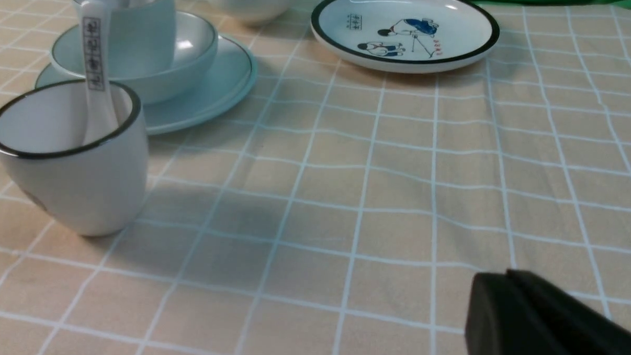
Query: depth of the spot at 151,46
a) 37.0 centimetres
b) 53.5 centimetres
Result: a) 37.0 centimetres
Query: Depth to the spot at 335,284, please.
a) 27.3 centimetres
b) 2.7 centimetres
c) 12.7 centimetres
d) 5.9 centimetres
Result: a) 27.3 centimetres
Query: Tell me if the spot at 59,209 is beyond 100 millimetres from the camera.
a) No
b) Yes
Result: b) Yes
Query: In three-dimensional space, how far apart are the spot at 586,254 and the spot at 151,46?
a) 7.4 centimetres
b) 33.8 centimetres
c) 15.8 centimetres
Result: b) 33.8 centimetres
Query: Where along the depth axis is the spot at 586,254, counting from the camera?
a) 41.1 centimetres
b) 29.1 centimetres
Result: b) 29.1 centimetres
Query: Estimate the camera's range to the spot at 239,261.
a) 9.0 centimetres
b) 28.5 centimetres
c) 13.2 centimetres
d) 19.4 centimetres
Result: b) 28.5 centimetres
